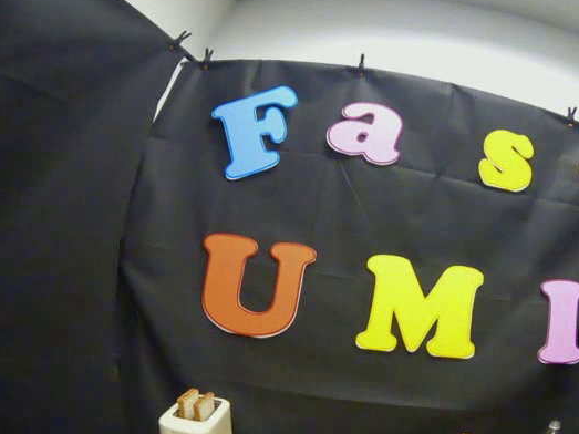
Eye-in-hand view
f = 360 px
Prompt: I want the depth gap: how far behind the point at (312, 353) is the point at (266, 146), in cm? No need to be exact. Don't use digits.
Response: Twenty-one centimetres

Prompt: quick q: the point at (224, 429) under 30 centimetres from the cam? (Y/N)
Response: N

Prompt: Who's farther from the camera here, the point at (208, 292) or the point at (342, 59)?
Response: The point at (342, 59)

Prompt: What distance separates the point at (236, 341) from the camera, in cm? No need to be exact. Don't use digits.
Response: Ninety centimetres

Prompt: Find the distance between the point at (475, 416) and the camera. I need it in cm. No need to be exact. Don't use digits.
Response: Seventy-two centimetres

